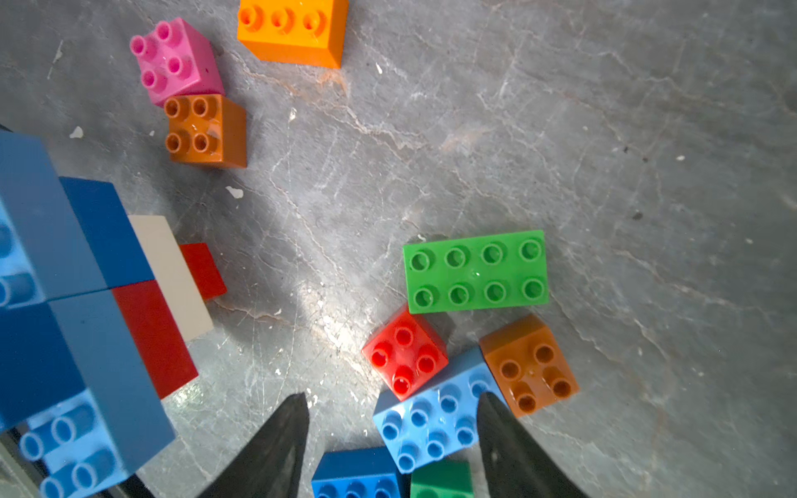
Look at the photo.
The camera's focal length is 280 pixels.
approach-axis distance from the jaw tips to the green brick near column 488, row 272: 5cm
Up/down (gripper camera) from the gripper axis to the green brick near column 488, row 272: Up
Camera frame vertical offset sign from the gripper axis for the pink brick near column 172, row 52: Up
gripper-frame up/down to the long blue brick near column 427, row 426: Down: 5cm
tool tip to the pink brick near column 172, row 52 along axis: 11cm
distance from camera to the long blue brick near column 427, row 426: 14cm
